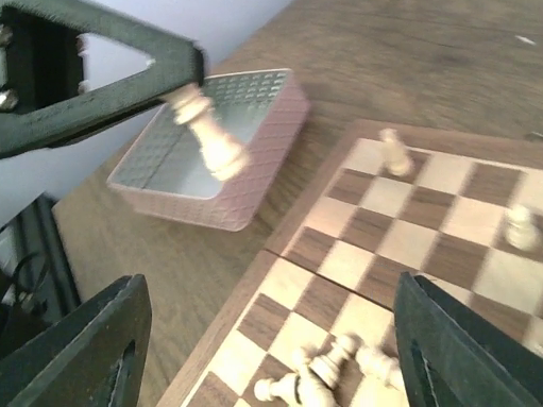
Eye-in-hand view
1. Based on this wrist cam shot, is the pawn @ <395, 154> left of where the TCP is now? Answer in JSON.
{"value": false}
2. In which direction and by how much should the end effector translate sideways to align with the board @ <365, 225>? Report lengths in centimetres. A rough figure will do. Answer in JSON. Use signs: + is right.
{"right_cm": 7}
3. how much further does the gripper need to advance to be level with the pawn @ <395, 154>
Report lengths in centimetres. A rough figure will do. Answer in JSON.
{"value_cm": 19}
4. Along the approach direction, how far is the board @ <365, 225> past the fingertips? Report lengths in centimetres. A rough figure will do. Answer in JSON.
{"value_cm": 17}
